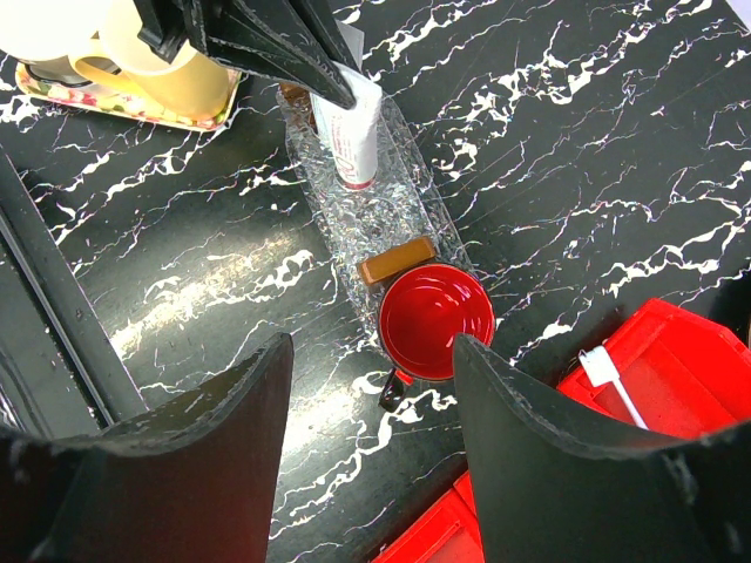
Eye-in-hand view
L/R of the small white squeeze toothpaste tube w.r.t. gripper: left
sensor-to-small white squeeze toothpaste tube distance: 27.8 cm
